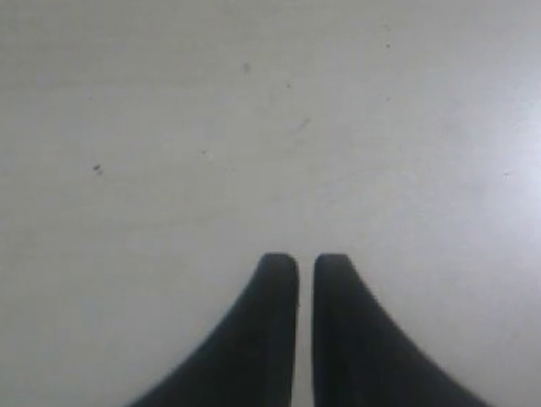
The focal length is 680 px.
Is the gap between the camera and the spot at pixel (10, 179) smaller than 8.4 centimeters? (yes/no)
no
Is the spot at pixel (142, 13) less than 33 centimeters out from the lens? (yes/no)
yes
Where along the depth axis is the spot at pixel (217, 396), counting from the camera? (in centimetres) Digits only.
7
